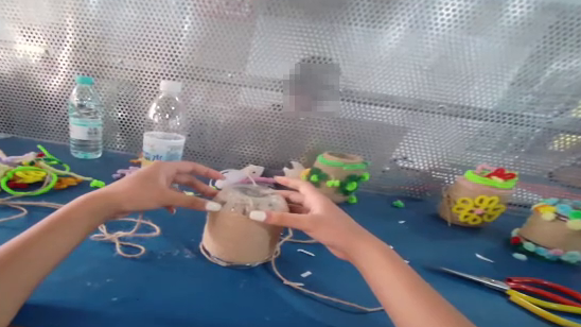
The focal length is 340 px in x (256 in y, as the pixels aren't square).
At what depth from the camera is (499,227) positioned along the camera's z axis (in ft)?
2.405

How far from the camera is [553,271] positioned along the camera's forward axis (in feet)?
1.900

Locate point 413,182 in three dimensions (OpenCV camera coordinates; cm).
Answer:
(30.8, 7.3, 95.1)

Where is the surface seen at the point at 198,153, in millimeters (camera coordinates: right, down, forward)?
(-251, -37, 901)

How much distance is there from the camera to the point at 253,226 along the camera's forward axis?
347 mm

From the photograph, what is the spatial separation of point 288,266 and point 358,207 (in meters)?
0.348

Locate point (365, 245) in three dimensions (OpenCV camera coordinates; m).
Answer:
(0.068, 0.102, 0.323)

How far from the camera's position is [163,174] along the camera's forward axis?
1.090ft

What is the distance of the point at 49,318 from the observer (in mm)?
226

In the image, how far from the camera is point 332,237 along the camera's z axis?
328mm

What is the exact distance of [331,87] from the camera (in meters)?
1.385

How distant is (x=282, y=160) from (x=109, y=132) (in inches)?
16.75

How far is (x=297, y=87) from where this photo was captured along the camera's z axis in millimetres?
1341

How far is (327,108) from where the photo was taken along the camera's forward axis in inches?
53.21
